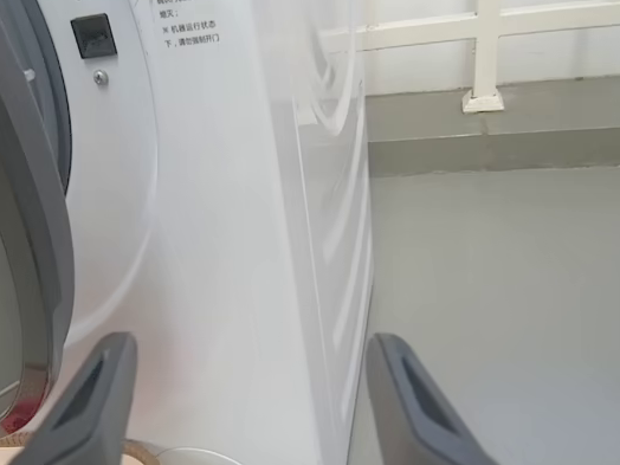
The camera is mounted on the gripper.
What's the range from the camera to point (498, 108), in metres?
1.016
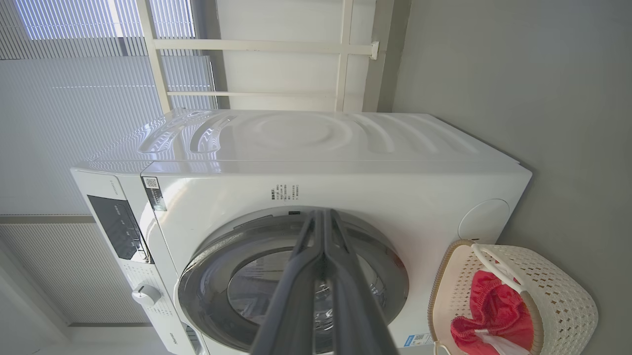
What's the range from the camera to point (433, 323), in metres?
0.532
